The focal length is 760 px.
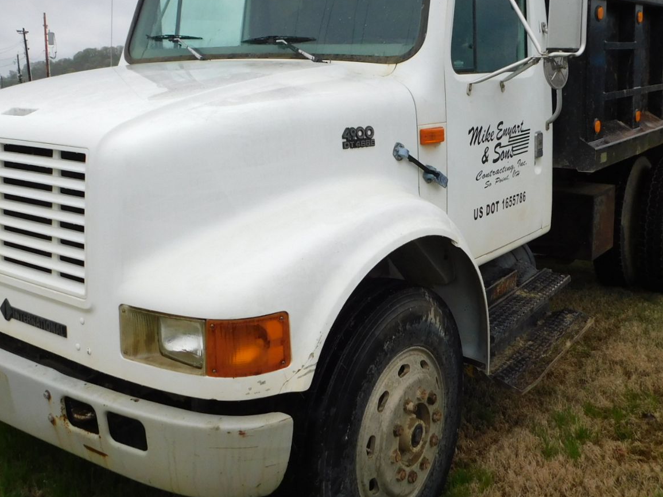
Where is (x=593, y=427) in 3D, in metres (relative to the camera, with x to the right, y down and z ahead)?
(1.27, 0.86, 3.73)

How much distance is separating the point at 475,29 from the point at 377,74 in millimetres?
610

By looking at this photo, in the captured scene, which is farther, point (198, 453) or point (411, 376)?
point (411, 376)

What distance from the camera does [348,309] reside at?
8.46 feet

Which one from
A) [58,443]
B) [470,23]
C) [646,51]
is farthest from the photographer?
[646,51]

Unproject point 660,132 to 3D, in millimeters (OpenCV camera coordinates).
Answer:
(2265, -804, 5174)

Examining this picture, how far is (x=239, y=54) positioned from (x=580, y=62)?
1.97 metres

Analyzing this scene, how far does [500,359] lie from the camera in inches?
136

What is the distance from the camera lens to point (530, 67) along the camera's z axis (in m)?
3.30

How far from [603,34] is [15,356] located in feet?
11.4

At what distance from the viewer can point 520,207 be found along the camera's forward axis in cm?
381

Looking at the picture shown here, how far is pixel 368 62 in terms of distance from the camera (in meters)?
3.08

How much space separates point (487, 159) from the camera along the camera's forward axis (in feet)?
11.2

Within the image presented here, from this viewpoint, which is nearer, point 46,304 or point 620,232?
point 46,304

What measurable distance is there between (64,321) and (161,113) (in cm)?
71

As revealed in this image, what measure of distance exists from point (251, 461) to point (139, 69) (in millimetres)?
1977

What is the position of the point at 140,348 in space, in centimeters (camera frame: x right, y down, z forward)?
(-55, 29, 220)

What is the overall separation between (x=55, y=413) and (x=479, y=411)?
2.22 meters

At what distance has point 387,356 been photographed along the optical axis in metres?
2.58

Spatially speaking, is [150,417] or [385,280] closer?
[150,417]

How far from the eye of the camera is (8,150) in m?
2.47

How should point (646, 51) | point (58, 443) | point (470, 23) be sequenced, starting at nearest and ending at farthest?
point (58, 443), point (470, 23), point (646, 51)

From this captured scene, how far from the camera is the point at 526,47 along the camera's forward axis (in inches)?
148
